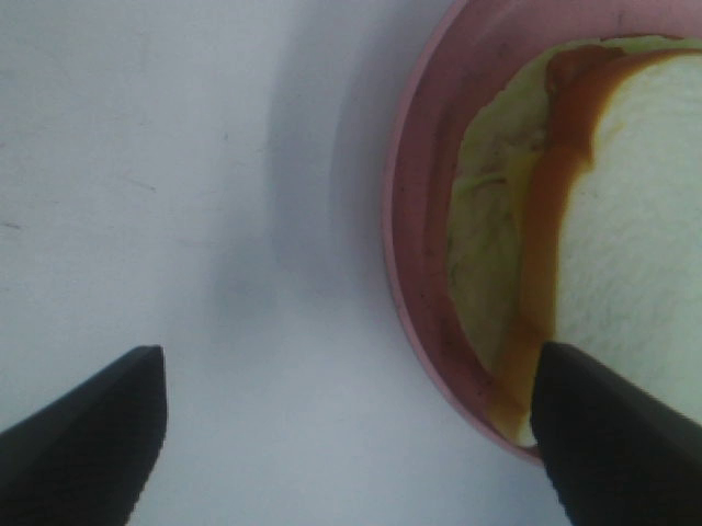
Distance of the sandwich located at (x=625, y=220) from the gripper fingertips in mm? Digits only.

111

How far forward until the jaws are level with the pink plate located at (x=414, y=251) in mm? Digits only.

83

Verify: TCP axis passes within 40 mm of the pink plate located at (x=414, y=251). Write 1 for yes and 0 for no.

1

